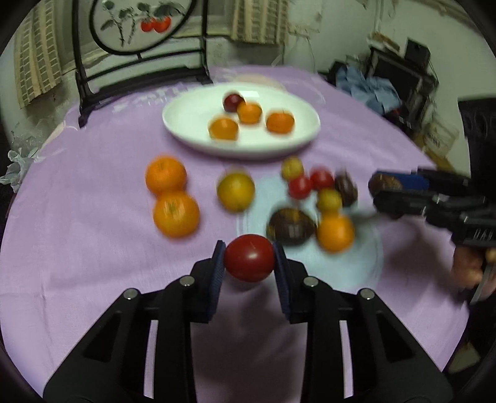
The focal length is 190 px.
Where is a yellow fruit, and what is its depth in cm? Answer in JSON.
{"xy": [235, 192], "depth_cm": 17.3}
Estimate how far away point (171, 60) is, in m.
0.801
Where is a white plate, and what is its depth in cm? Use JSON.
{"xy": [186, 115], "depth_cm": 29.9}
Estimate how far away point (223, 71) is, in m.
0.512
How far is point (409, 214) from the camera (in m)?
0.095
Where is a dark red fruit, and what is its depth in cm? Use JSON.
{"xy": [232, 102], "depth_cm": 29.8}
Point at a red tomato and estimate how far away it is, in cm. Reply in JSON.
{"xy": [250, 261], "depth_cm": 10.0}
